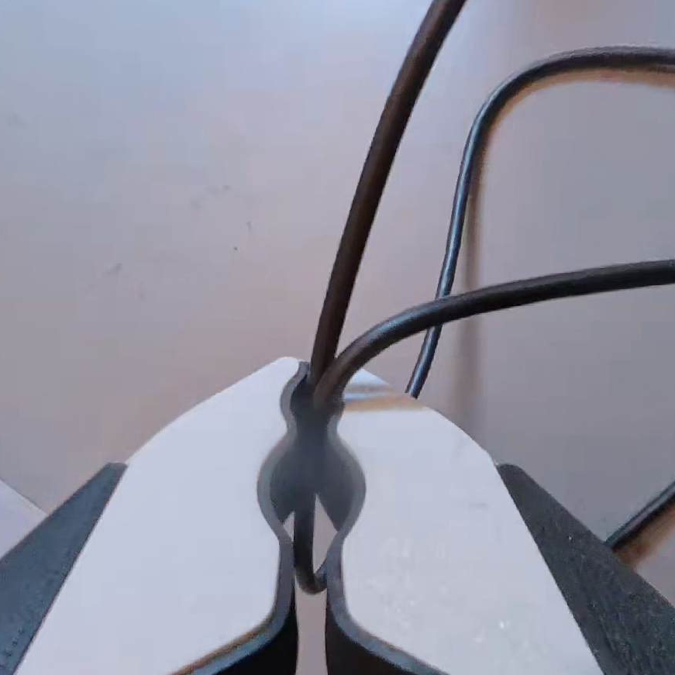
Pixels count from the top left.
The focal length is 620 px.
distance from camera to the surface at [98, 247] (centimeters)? About 26.2 cm.
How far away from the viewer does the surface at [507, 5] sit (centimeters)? 22.0 cm or so.
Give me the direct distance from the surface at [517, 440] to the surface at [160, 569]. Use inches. About 6.3 in, straight-line.
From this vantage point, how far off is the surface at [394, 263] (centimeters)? About 22.6 cm.
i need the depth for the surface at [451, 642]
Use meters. 0.067 m.
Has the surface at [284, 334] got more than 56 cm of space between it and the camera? No.
